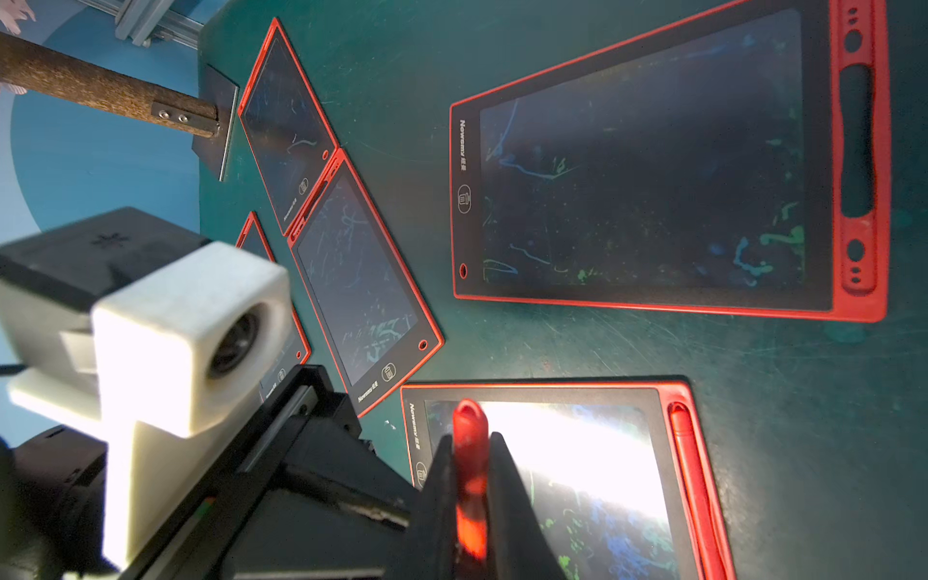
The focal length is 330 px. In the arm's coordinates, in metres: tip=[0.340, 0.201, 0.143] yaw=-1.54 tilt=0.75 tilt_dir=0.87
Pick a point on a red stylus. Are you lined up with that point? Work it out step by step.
Red stylus: pixel (471, 429)
Spot straight below the gripper: (480, 463)
Gap right in the image: about 0.003 m
Gap up in the image: about 0.014 m
Image right, in the arm's axes = (cos(yaw), sin(yaw)) = (cos(-1.54), sin(-1.54)) = (0.031, -1.000)
Image up, in the arm's axes = (-sin(yaw), cos(yaw)) = (1.000, 0.031)
Move = gap right * image right + gap up * image up = 0.003 * (0.031, -1.000) + 0.014 * (1.000, 0.031) = (0.014, -0.003) m
Target = tip + move = (0.340, 0.201) + (0.014, -0.003) = (0.354, 0.198) m
Distance to move = sqrt(0.014^2 + (-0.003)^2) = 0.014 m
Lined up (within 0.02 m)? 0.014 < 0.02, so yes
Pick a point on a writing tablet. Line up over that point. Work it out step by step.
Writing tablet: pixel (372, 312)
Spot straight below the gripper: (480, 463)
Gap right in the image: about -0.208 m
Gap up in the image: about 0.018 m
Image right, in the arm's axes = (cos(yaw), sin(yaw)) = (cos(-1.54), sin(-1.54)) = (0.031, -1.000)
Image up, in the arm's axes = (-sin(yaw), cos(yaw)) = (1.000, 0.031)
Move = gap right * image right + gap up * image up = -0.208 * (0.031, -1.000) + 0.018 * (1.000, 0.031) = (0.012, 0.209) m
Target = tip + move = (0.340, 0.201) + (0.012, 0.209) = (0.352, 0.410) m
Distance to move = sqrt(0.012^2 + 0.209^2) = 0.209 m
Lined up already (within 0.02 m)? 0.209 >= 0.02, so no
